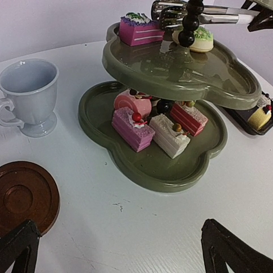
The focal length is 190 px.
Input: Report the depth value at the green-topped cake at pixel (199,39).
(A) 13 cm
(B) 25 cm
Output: B
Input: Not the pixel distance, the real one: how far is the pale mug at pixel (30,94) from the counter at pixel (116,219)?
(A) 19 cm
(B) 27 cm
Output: A
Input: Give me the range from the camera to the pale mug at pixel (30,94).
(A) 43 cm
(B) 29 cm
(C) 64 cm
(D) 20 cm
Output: D
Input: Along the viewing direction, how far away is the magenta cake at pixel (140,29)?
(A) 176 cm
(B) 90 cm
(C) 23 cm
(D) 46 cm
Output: C
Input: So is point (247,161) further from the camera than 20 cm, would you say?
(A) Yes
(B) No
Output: A
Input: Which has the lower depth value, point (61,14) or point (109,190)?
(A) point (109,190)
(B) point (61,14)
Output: A
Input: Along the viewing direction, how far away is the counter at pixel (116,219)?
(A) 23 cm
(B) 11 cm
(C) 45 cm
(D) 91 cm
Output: A
